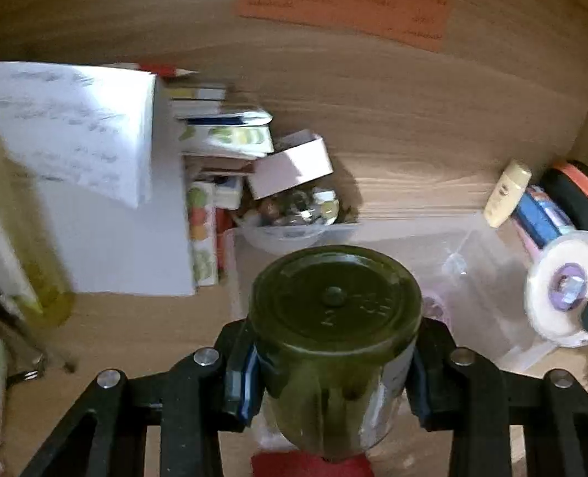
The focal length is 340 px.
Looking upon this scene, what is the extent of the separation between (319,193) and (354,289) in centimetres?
25.5

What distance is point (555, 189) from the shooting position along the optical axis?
384 mm

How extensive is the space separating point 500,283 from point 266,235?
230mm

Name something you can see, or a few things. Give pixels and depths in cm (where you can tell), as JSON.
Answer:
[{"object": "pink box", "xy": [292, 165], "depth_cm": 28.7}, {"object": "yellow-green bottle", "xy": [1, 215]}, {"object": "dark green glass jar", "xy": [334, 325]}]

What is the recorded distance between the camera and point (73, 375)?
21.7 cm

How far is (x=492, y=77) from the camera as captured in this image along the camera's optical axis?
0.32 m

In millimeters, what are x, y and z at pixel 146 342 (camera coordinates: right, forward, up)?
(-125, 257, -88)

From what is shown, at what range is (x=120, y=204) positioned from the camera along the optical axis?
8.69 inches

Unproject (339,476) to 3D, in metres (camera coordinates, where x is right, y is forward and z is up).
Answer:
(0.023, 0.174, -0.151)

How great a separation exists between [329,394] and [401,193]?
1.265 ft

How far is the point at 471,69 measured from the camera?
1.013 feet

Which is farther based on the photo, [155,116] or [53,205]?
[53,205]

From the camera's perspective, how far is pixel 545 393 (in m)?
0.06

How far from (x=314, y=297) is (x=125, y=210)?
0.20 m

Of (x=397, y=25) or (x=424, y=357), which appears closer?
(x=424, y=357)

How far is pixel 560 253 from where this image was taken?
0.469 ft

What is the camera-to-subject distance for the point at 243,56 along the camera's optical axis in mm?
277

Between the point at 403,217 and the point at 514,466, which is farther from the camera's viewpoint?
the point at 403,217
